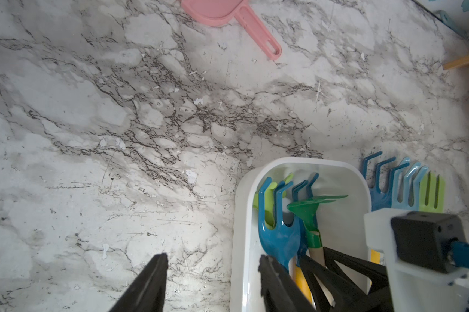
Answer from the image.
left-right and up-down from the tool axis to the ridged pink dustpan	0.001 meters right and 0.144 meters up
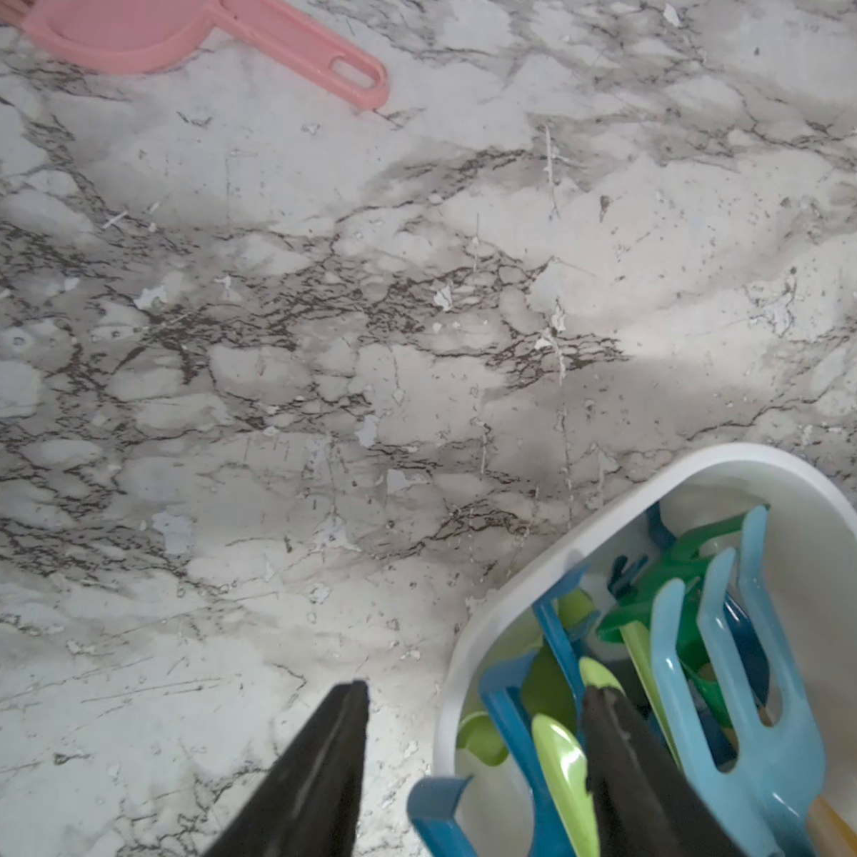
left-right and up-down from the tool axis to the ridged pink dustpan	0.146 meters left and 0.137 meters up
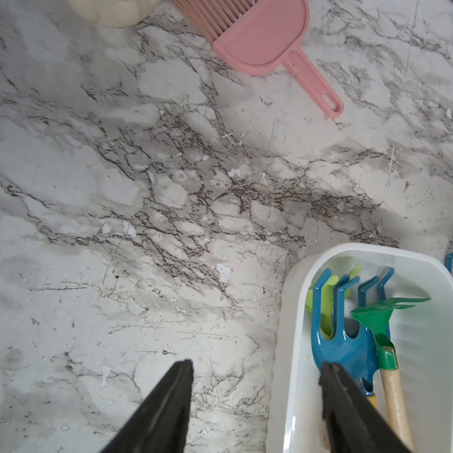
left-right and up-down from the tool axis to the ridged pink dustpan	0.001 meters left and 0.138 meters up
